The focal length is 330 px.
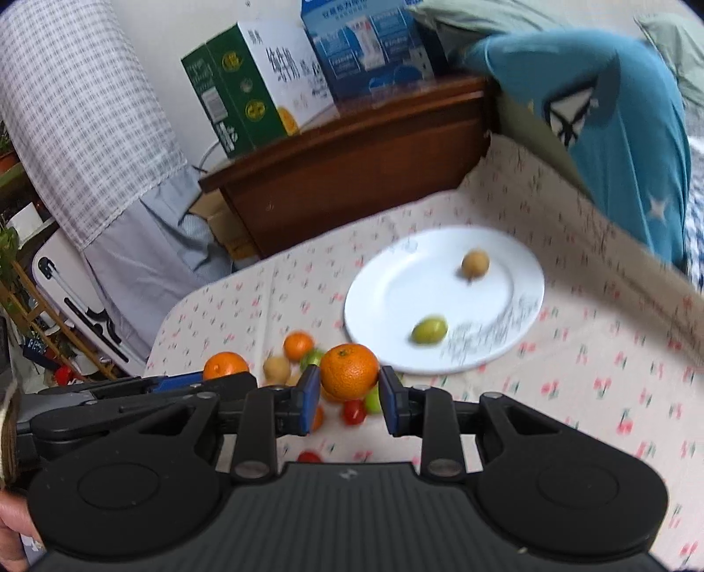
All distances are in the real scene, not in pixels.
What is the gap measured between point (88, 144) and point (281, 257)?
524 mm

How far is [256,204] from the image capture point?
0.524 m

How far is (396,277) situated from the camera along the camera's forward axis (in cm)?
36.9

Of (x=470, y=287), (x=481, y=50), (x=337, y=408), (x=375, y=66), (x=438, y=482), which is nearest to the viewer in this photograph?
(x=438, y=482)

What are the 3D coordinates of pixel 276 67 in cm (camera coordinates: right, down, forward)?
(-11.1, -35.8, 41.5)

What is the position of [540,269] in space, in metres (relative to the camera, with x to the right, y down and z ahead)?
(0.188, -0.026, 0.281)

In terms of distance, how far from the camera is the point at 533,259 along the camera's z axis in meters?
0.293

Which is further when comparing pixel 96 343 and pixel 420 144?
pixel 96 343

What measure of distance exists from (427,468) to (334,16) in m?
0.744

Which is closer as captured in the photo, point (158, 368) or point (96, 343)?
point (158, 368)

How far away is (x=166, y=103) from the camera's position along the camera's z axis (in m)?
0.717

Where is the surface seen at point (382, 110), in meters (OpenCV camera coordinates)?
(0.048, -0.255, 0.398)

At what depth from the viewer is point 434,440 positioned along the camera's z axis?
6.8 cm

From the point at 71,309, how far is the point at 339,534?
3.284ft

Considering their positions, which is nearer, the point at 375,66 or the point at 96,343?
the point at 375,66

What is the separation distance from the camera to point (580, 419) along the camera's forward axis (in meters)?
0.177

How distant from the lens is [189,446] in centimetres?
6.0

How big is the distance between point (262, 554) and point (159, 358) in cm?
48.6

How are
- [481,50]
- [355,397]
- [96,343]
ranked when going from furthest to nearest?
1. [96,343]
2. [481,50]
3. [355,397]

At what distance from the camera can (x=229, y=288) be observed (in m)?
0.501

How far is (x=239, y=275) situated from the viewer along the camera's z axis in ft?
1.704

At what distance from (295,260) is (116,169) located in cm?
48.0

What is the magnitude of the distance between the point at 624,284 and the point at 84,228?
93.2 centimetres
